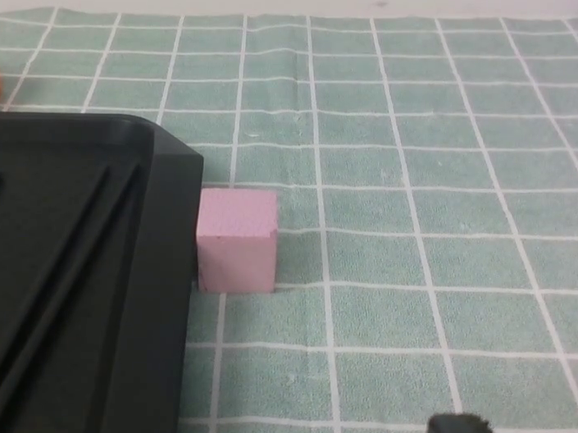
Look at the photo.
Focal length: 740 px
<question>open gripper how much for the pale pink cube located at (236, 239)? Give it in centimetres. Return JSON.</question>
<answer>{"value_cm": 3.6}</answer>
<question>Range to the pale pink cube located at (236, 239)? Give it in centimetres. Return JSON.</question>
<answer>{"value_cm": 33.6}</answer>
